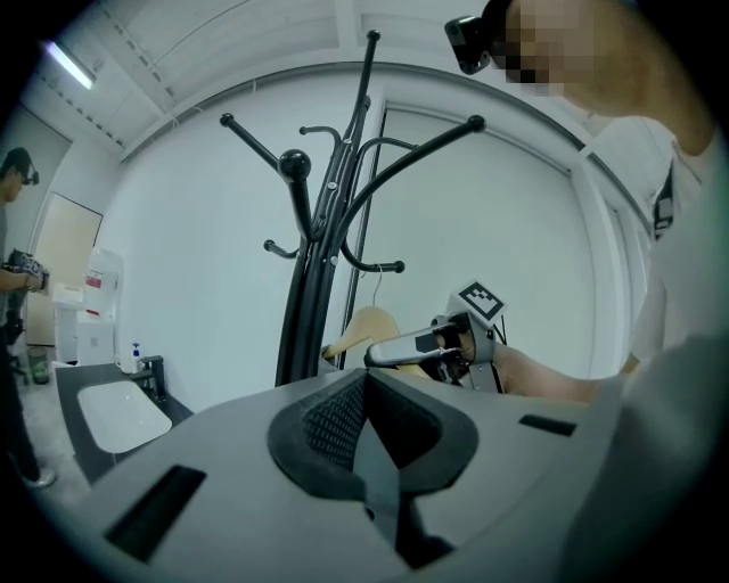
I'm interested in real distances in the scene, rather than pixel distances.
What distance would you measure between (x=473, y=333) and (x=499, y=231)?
0.748 meters

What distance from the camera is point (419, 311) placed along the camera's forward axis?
0.623m

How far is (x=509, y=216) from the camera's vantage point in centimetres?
66.4

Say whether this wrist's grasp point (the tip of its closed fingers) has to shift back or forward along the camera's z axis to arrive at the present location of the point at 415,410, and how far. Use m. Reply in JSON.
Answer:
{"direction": "back", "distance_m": 0.043}

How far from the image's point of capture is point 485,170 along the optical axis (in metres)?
0.707

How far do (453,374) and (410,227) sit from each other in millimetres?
608

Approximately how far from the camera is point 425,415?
62 mm

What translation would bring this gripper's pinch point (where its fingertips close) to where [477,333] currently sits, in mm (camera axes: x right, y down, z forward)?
(129, 0, 76)

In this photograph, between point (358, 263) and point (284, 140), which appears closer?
point (358, 263)

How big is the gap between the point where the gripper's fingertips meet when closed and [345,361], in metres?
0.559

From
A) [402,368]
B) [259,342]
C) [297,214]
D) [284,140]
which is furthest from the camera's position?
[284,140]

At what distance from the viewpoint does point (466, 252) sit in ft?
2.119

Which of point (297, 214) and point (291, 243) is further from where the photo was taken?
point (291, 243)

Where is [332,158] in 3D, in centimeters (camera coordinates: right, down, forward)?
(-5.5, -21.4, 23.9)

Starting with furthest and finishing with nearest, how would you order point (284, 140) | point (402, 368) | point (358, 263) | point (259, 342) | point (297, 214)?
point (284, 140) > point (259, 342) > point (358, 263) > point (402, 368) > point (297, 214)

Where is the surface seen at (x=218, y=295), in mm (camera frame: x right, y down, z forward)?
(-510, 20, 489)

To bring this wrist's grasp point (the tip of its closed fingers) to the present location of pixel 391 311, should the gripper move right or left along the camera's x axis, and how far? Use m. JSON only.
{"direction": "right", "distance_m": 0.087}

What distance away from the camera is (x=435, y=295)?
0.627 m

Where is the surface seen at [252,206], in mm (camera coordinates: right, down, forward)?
(-416, -306, 530)

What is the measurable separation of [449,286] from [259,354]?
705 mm

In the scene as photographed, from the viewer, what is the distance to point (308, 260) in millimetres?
203

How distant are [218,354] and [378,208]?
83.0 cm

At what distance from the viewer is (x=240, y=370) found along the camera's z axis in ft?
1.485

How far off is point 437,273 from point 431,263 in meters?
0.048

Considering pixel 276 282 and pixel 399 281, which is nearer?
pixel 276 282

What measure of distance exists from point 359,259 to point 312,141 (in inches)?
21.01

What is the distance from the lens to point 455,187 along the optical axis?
692 millimetres
